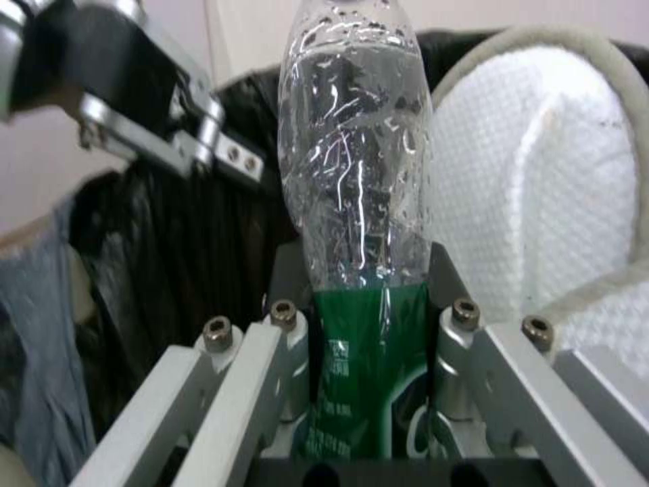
- camera distance: the spot at 198,120 less than the spot at 121,120? (yes/no)
= No
- camera distance: the spot at 212,135 less than the spot at 124,57? (yes/no)
= No
- camera distance: the spot at 476,21 less than the spot at 250,65? (yes/no)
= Yes
- For the log: distance between the spot at 78,51 and the spot at 121,120, in cm? Just the number.
= 2.4
- What depth does the camera see the spot at 78,51 at, in cm? Just the number.
= 12.9
